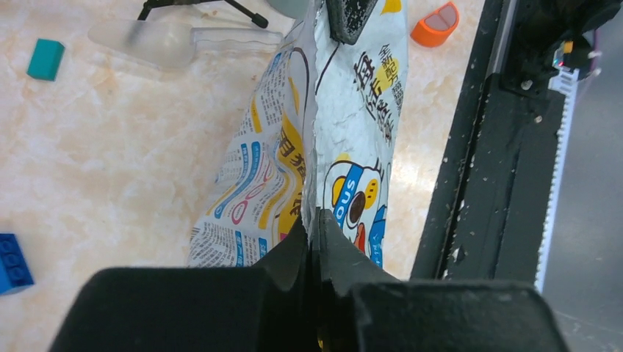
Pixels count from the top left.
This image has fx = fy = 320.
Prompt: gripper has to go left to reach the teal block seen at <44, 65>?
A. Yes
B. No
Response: A

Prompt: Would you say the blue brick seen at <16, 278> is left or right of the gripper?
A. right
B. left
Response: B

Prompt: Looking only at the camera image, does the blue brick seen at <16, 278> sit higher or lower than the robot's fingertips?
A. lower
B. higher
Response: A

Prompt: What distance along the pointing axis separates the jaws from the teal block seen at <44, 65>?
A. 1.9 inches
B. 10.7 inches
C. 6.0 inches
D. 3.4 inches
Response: B

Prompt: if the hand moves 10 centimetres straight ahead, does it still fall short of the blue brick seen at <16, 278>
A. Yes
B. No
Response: B

